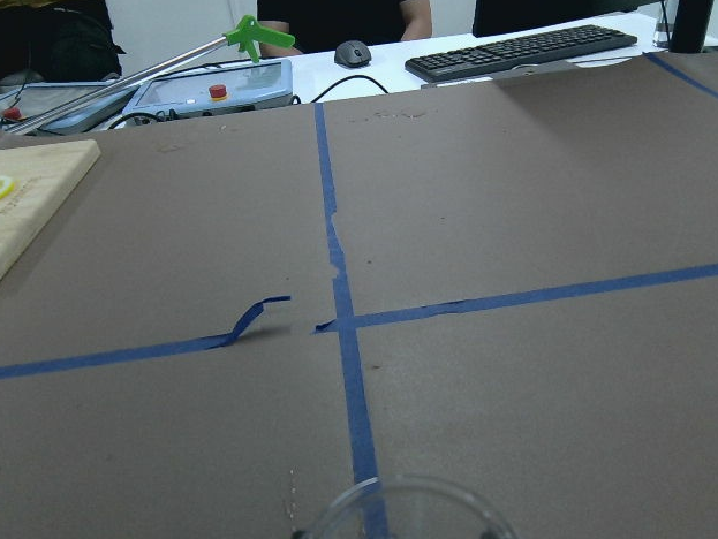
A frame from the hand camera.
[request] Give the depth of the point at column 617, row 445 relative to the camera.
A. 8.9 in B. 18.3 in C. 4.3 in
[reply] A
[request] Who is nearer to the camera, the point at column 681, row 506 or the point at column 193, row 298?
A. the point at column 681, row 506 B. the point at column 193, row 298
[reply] A
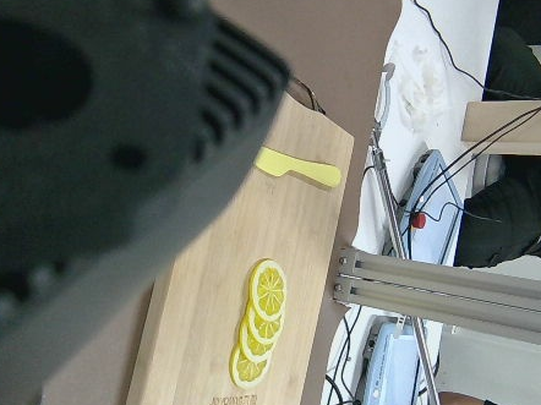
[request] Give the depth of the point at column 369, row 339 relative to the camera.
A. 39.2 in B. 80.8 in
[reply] A
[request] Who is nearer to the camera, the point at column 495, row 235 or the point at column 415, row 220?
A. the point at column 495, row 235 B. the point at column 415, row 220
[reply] B
